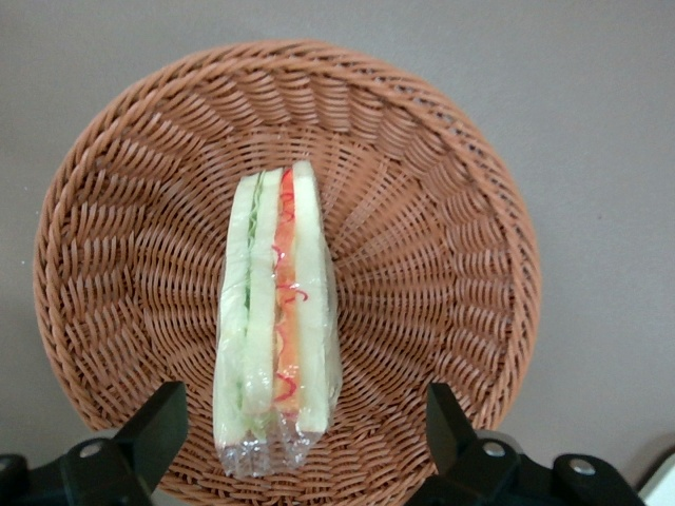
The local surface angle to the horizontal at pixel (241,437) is 24 degrees.
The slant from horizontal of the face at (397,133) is 63 degrees.
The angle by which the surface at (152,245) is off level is 5 degrees.
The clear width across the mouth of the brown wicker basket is 266 millimeters.
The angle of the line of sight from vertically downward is 11 degrees.
